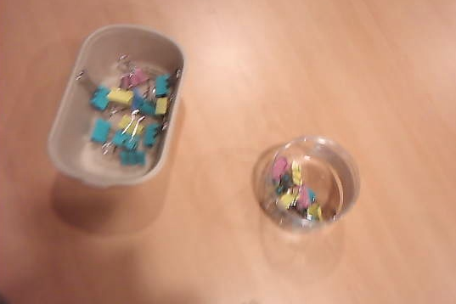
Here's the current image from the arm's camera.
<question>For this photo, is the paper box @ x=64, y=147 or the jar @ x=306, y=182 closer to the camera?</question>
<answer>the paper box</answer>
